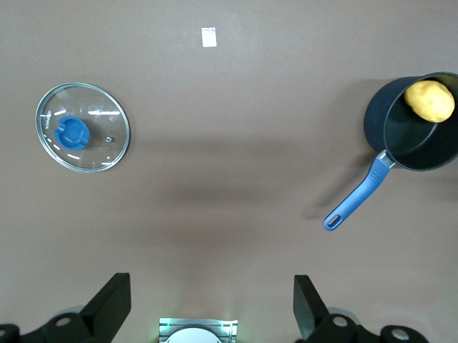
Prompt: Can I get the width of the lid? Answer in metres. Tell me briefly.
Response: I'd say 0.172 m.

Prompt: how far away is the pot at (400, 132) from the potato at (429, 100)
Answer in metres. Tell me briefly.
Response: Roughly 0.088 m.

